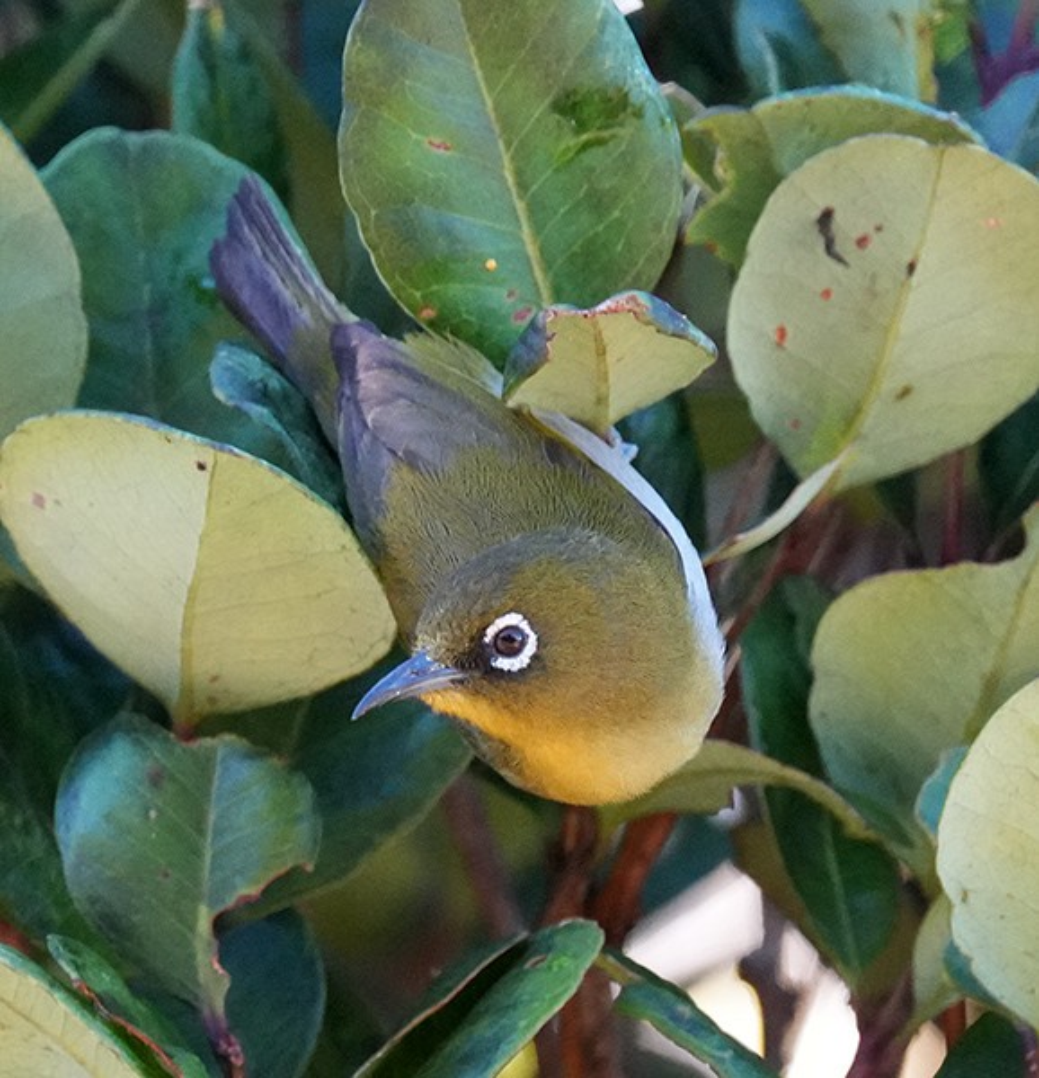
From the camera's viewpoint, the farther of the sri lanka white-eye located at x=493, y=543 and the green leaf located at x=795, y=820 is the sri lanka white-eye.
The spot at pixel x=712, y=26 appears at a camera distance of 32.9 cm.
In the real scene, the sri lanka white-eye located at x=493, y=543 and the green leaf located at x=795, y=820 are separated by 7.2 cm, point to point.
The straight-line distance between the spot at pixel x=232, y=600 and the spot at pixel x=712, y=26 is 12.2 cm.
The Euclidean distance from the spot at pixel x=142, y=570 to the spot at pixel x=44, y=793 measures 3.8 cm.
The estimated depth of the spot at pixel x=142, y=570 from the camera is 24.0 cm.
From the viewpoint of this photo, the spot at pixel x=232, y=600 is 24.4 cm away.
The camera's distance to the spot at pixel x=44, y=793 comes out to 26.7 cm.
